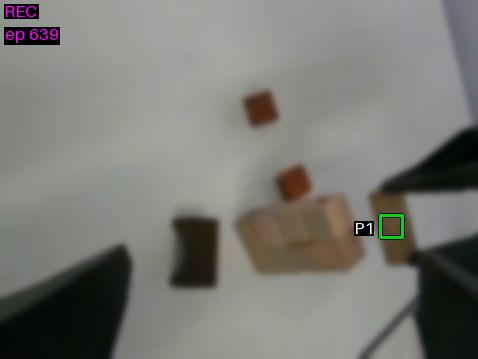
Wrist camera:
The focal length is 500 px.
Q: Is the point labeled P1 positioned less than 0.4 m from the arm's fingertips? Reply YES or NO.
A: YES.
